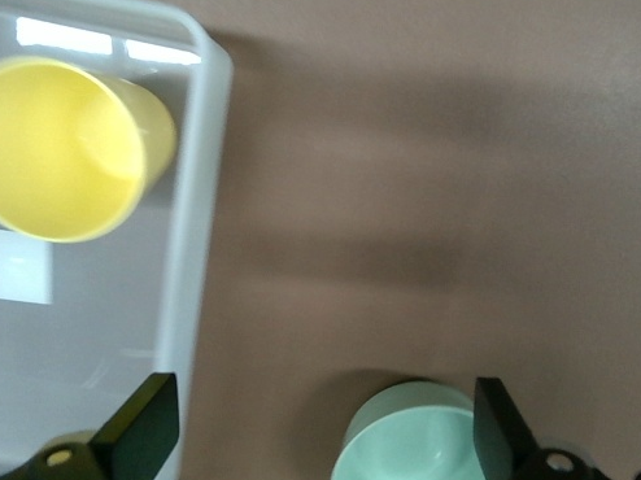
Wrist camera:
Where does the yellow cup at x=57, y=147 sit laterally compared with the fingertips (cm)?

14.4 centimeters left, approximately.

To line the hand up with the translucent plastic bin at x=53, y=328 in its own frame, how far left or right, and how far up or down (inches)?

The in-plane displacement from the gripper axis to the translucent plastic bin at x=53, y=328 amounts to 7.3 inches left and 1.0 inches down.

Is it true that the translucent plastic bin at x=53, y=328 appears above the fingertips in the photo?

Yes.

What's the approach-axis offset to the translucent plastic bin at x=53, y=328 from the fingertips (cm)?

Roughly 15.4 centimeters.

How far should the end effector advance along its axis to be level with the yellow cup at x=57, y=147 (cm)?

Roughly 9.9 centimeters ahead of the tips.

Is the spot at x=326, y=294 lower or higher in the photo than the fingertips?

In the photo, the spot at x=326, y=294 appears higher than the fingertips.

